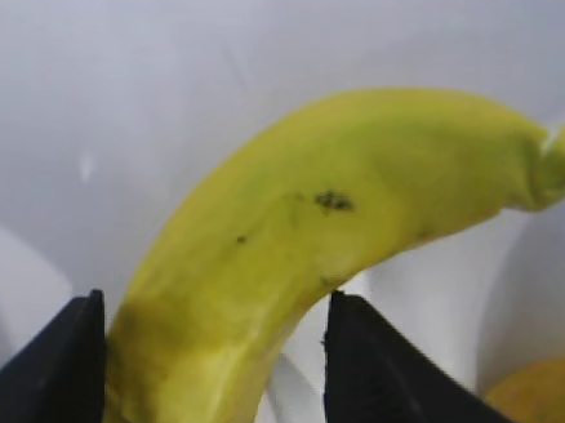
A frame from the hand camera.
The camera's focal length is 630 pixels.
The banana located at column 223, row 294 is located 0.017 metres from the end effector's fingertips.
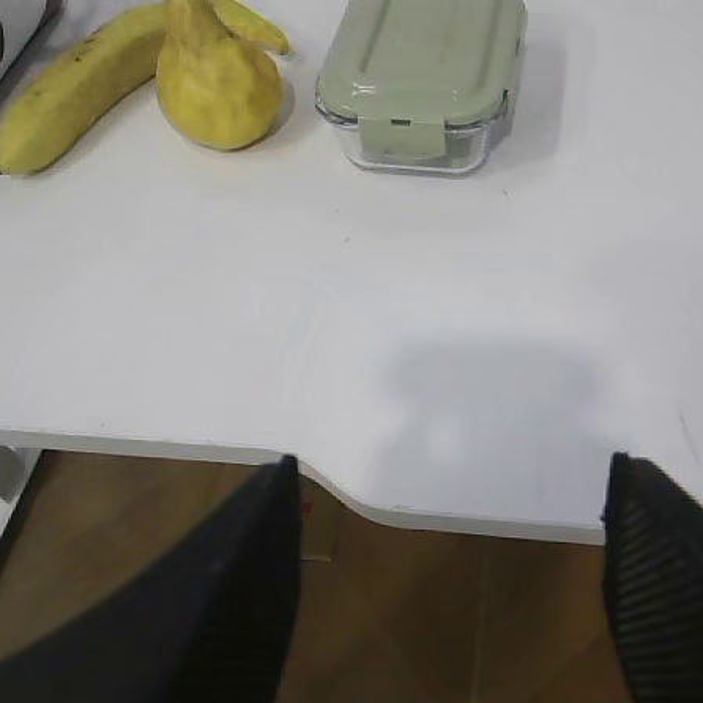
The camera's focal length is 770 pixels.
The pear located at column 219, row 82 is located 0.365 metres from the end effector's fingertips.
